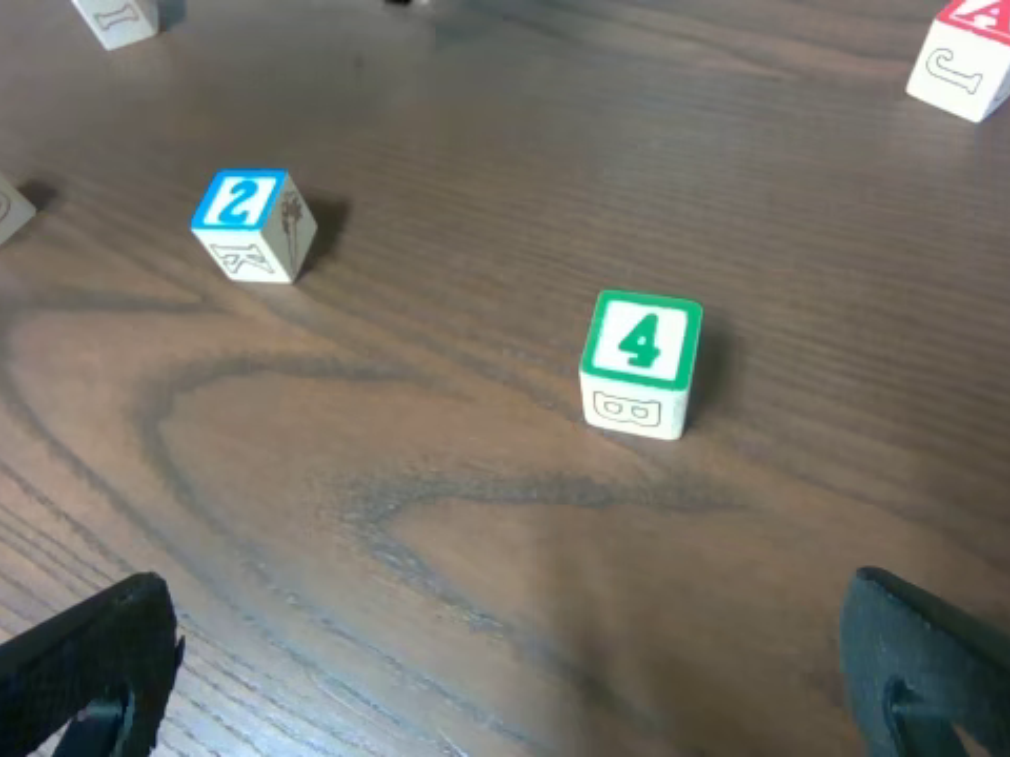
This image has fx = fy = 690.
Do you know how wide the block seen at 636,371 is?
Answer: About 29 mm
